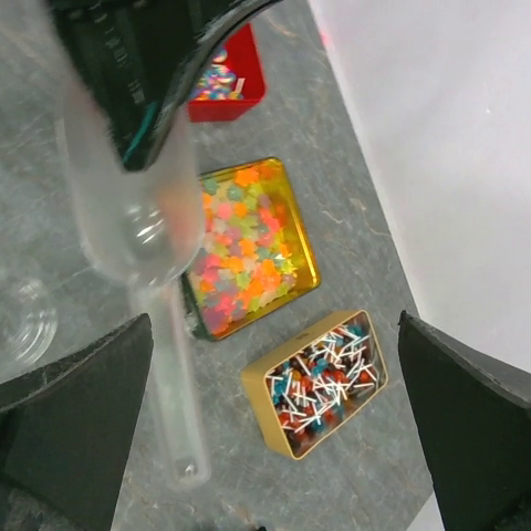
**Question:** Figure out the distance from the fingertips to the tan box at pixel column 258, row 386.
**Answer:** Distance is 36.1 cm.

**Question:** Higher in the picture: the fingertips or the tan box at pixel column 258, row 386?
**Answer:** The fingertips are higher in the picture.

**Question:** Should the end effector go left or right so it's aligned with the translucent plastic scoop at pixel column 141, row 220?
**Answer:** The answer is left.

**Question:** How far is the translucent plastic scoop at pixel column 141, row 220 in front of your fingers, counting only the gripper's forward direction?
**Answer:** About 8.5 cm along the axis.

